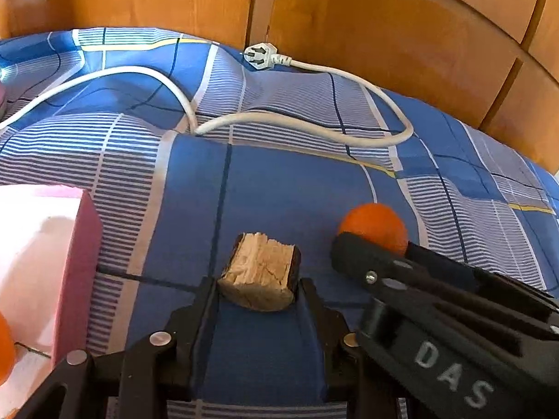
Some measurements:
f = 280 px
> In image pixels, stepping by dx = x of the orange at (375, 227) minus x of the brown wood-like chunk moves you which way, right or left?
right
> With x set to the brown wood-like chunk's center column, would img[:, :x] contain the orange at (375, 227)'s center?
no
